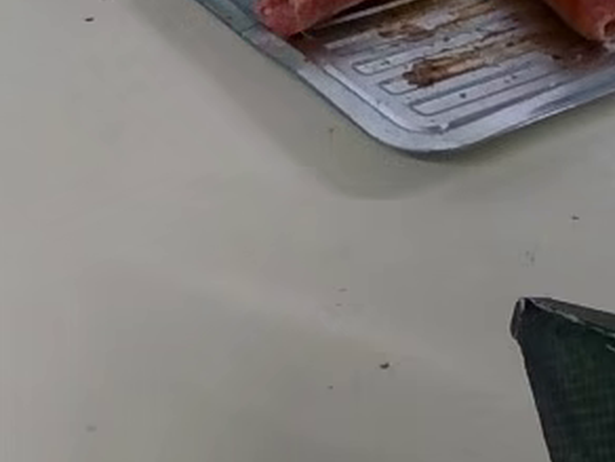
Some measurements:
camera depth of pixel (x=213, y=414) ... 14.1 cm
nearest pick (pixel (x=565, y=444), pixel (x=289, y=300)) ... Pixel (x=565, y=444)
depth difference (pixel (x=550, y=165) farther than pixel (x=538, y=387)) ... 9.5 cm
